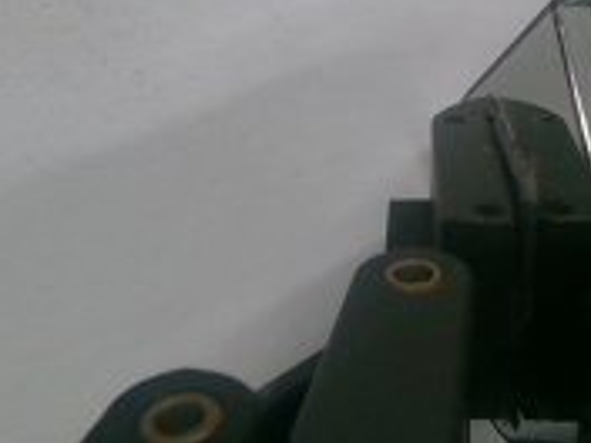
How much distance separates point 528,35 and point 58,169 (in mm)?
95

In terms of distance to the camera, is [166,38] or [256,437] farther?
[166,38]

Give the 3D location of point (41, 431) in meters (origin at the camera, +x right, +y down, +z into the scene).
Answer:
(-0.035, 0.029, 0.113)

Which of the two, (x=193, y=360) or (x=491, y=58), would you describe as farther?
(x=491, y=58)

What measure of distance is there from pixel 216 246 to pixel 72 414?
1.26 inches

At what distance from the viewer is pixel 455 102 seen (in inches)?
5.72

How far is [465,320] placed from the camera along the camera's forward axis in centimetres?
6.7

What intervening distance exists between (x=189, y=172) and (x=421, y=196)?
0.140 ft

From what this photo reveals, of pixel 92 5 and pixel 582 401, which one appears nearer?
pixel 582 401

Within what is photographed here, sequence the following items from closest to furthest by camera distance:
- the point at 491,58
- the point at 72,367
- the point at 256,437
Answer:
1. the point at 256,437
2. the point at 72,367
3. the point at 491,58

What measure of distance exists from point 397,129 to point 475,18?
0.035 metres

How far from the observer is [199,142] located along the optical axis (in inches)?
5.13

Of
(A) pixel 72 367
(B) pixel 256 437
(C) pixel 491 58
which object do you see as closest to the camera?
(B) pixel 256 437

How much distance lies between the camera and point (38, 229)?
0.395 feet

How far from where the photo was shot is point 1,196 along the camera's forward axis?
0.395 feet

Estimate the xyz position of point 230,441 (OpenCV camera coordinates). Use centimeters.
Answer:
(-0.5, 1.7, 6.0)

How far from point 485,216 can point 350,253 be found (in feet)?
0.168

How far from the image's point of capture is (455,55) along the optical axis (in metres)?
0.149

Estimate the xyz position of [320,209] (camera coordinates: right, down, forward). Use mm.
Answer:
(5, -2, 132)

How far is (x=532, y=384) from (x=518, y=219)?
0.019m

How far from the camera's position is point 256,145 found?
0.435ft

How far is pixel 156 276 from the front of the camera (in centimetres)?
12.2

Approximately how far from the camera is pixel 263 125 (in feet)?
0.440
